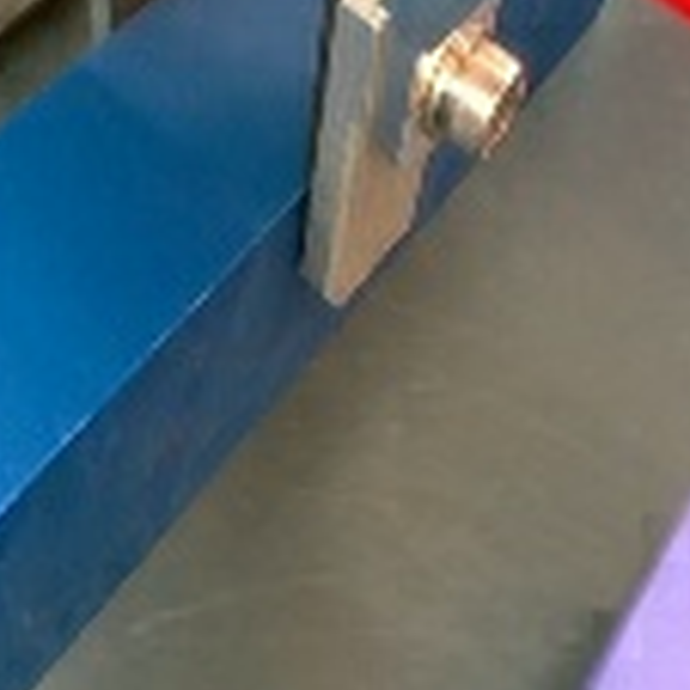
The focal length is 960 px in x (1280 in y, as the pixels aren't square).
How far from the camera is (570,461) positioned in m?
0.162

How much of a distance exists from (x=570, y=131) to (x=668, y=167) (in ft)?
0.062

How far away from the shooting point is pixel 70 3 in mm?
196

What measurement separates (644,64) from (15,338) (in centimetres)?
15.0

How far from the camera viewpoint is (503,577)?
15.0cm

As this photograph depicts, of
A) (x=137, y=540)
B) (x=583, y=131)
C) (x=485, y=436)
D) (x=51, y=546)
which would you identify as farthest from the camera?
(x=583, y=131)

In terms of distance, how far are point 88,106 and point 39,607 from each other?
52mm

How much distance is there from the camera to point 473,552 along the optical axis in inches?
5.94

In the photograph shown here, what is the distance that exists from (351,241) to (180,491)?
3.7cm

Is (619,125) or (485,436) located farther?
(619,125)

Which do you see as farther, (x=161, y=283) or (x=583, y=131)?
(x=583, y=131)

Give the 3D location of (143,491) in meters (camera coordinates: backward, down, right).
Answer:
(-0.130, 0.015, -0.028)

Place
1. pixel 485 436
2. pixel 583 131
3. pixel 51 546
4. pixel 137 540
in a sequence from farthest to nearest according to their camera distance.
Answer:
pixel 583 131, pixel 485 436, pixel 137 540, pixel 51 546

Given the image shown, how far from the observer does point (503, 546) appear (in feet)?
0.499

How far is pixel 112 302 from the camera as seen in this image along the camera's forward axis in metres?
0.116

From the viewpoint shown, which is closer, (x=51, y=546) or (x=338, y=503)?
(x=51, y=546)

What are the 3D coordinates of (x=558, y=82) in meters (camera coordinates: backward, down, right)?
(-0.206, -0.041, 0.043)

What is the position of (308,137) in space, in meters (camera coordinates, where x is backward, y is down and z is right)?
(-0.134, -0.022, -0.005)

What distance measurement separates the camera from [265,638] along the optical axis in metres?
0.139

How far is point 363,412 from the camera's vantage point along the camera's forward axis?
0.524 ft

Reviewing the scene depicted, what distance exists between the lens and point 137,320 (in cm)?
11.5

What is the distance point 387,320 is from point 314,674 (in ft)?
0.169
